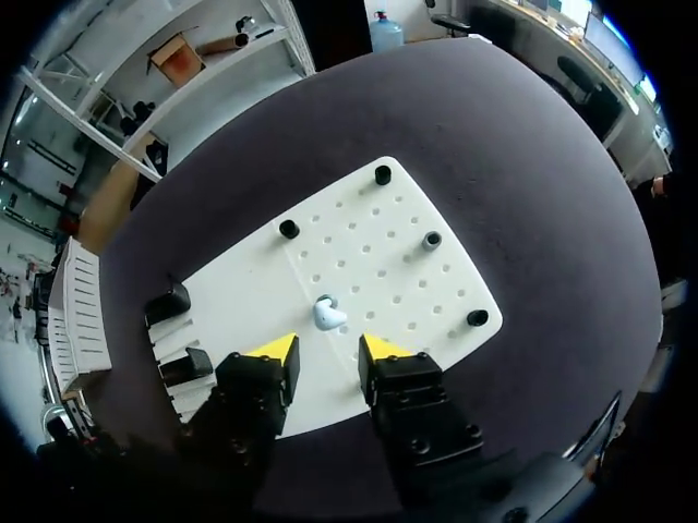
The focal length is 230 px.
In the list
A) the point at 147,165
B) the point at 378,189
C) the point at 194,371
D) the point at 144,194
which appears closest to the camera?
the point at 194,371

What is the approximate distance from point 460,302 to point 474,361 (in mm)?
46

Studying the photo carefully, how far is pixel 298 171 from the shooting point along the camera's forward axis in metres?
0.195

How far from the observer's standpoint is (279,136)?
21.3 centimetres

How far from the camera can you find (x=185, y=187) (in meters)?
0.227

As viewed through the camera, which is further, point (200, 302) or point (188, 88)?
point (188, 88)

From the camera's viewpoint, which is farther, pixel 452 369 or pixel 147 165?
pixel 147 165

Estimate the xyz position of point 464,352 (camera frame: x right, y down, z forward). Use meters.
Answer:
(0.085, 0.066, 0.126)

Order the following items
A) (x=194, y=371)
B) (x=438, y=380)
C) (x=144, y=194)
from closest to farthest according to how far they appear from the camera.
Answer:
(x=438, y=380)
(x=194, y=371)
(x=144, y=194)

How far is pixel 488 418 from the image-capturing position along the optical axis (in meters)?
0.110

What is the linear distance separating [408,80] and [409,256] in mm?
220

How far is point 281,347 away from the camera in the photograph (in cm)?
9.2

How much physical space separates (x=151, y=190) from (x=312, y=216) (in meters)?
0.277

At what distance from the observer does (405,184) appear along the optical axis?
164 millimetres

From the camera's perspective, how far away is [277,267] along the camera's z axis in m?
0.167

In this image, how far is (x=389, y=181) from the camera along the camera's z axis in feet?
0.544

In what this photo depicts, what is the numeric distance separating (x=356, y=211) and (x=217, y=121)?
5.009ft

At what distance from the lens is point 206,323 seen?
0.548 feet

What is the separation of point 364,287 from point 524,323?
0.129 m

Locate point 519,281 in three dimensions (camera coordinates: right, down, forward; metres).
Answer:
(0.140, 0.021, 0.133)

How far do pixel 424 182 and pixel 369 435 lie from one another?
19.9 centimetres

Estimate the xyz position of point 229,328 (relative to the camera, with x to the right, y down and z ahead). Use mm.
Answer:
(-83, 59, 162)
